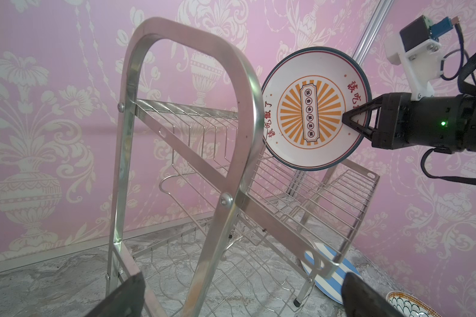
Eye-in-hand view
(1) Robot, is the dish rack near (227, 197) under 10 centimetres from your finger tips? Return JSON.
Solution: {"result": true}
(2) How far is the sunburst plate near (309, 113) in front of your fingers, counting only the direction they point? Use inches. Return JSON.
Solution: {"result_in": 12.5}
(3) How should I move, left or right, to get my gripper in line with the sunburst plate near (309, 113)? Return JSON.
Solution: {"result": "right"}
